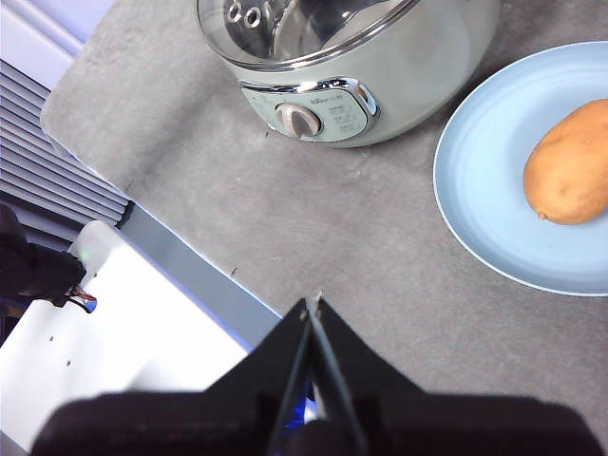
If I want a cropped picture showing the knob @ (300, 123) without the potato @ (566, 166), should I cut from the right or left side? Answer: right
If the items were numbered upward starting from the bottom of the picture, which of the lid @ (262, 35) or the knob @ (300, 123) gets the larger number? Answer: the lid
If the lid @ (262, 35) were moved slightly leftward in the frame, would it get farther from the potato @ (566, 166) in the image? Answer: yes
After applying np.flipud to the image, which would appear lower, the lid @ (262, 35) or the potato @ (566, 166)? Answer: the lid
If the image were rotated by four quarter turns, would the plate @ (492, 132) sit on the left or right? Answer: right
